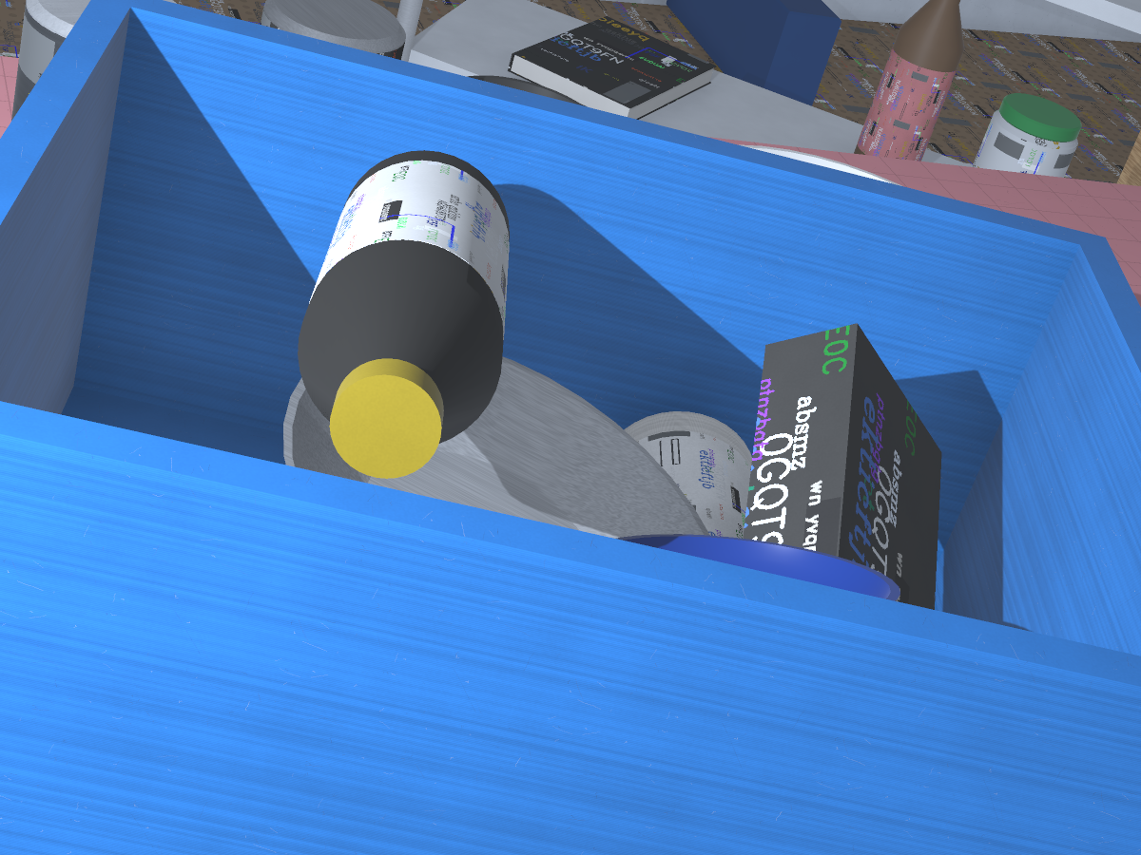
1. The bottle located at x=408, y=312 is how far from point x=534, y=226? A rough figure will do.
I get 0.22 meters.
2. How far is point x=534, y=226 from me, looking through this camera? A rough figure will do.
0.76 meters.
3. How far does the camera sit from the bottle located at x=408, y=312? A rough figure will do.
About 0.55 meters.
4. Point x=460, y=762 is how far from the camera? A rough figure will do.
Approximately 0.53 meters.
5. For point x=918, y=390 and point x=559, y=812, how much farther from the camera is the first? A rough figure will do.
by 0.26 meters
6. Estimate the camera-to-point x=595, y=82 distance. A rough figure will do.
I'd estimate 1.96 meters.
